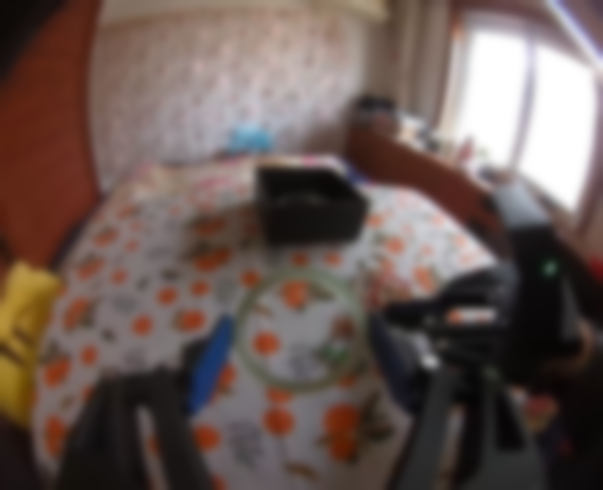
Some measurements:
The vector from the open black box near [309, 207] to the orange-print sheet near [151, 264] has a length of 19 cm.
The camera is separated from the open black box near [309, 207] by 25 cm.
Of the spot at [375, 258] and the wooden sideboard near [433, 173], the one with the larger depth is the wooden sideboard near [433, 173].
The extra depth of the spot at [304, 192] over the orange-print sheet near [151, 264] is 14 cm.
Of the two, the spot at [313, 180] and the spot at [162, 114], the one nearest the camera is the spot at [313, 180].
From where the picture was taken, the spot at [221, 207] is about 33 cm away.
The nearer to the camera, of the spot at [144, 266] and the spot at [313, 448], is the spot at [313, 448].
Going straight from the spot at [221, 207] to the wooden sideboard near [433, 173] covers 148 cm.
